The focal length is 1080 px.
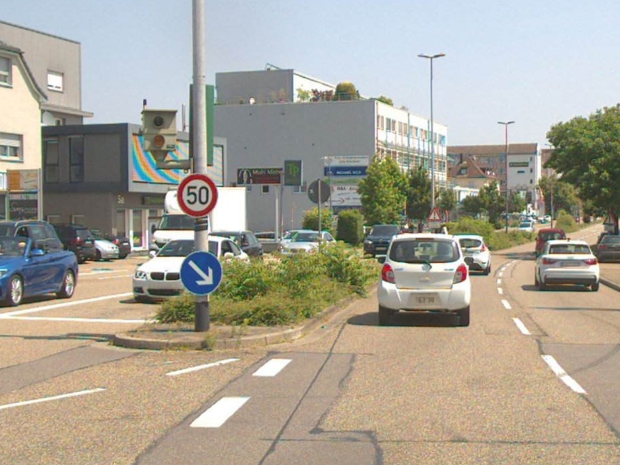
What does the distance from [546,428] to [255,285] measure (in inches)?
426

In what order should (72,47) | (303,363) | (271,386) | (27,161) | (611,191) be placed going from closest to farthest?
(271,386)
(303,363)
(27,161)
(611,191)
(72,47)

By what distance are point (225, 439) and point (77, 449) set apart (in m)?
1.08

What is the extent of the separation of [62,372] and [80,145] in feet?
202

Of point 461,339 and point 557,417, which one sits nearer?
point 557,417

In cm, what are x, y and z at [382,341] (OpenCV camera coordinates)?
(104, 150, 1560)

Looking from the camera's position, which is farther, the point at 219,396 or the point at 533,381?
the point at 533,381

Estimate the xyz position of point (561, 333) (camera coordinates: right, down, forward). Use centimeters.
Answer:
(407, 156, 1727)

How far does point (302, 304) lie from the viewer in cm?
1785

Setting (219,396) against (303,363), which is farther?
(303,363)

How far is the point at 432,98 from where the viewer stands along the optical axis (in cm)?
5731

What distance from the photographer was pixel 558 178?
248 feet

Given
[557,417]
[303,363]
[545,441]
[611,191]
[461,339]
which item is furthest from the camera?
[611,191]

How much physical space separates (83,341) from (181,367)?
3.44 metres

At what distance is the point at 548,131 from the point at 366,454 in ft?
216

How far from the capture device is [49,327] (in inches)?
704

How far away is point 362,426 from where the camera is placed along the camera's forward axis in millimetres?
8813

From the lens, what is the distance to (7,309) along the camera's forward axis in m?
21.5

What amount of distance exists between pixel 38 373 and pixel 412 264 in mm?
7413

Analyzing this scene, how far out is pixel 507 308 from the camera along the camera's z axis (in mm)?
22886

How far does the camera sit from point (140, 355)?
1448 centimetres

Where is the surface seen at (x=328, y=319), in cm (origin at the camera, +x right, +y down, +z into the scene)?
(33, 147, 1929)

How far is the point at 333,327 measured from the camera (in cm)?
1829
